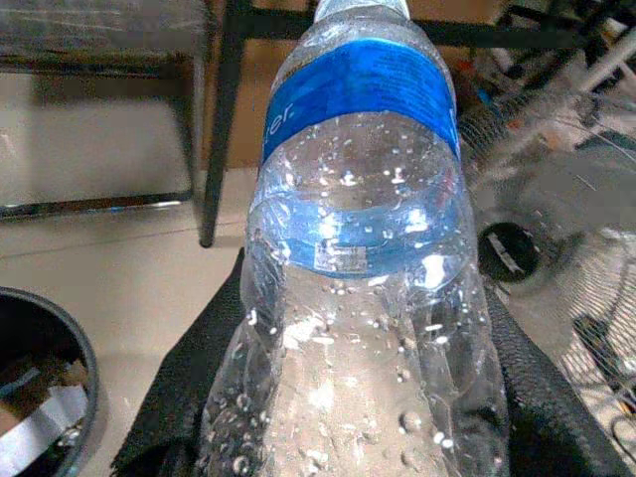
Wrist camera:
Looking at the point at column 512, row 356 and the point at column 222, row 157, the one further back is the point at column 222, row 157.
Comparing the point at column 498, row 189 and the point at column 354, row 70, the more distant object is the point at column 498, row 189.
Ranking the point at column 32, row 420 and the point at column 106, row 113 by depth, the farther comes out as the point at column 106, row 113.
